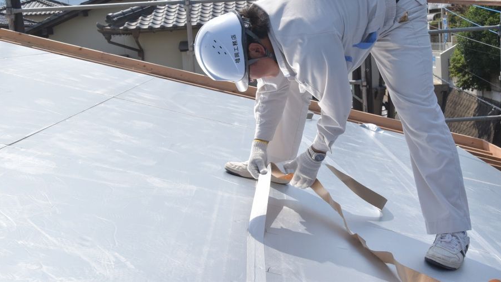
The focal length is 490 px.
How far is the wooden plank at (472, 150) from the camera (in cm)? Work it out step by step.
Edge pixels: (457, 146), (492, 154)
Actual size ≈ 22.6 cm
Apparent size = sqrt((492 - 457)^2 + (154 - 146)^2) = 36 px
Distance from the camera = focal length * actual size / apparent size = 490 * 22.6 / 36 = 307.6 cm
